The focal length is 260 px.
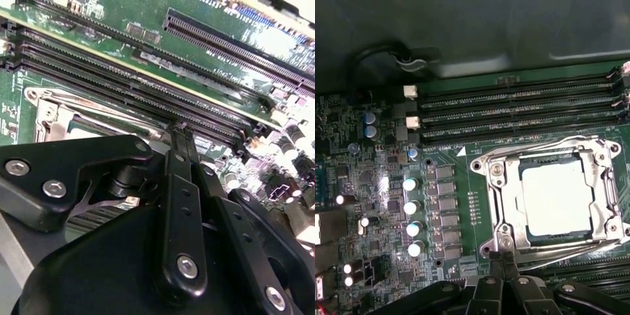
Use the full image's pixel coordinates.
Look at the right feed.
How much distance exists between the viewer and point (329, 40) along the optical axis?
13.4cm

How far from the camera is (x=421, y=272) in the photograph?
168 millimetres

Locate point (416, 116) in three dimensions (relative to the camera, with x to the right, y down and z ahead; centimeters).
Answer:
(-3.5, -2.6, 16.5)

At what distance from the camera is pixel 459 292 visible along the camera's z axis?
4.00 inches

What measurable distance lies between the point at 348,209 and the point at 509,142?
0.115 m

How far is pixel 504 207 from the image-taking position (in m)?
0.165

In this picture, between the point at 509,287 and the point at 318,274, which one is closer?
the point at 509,287

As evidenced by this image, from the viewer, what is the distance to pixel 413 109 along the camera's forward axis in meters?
0.162

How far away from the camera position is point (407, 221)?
0.564 ft

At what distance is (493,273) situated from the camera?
127 mm

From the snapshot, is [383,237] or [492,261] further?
[383,237]

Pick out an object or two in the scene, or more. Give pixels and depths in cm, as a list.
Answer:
- cpu cover (501, 197): 16.6 cm

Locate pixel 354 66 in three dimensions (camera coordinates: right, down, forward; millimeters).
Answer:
(-67, -52, 152)

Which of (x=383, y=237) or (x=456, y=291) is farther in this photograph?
(x=383, y=237)

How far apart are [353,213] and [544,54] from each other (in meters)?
0.164

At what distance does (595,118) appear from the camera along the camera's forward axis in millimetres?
172

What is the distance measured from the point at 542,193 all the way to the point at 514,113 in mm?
57

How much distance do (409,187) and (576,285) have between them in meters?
0.111
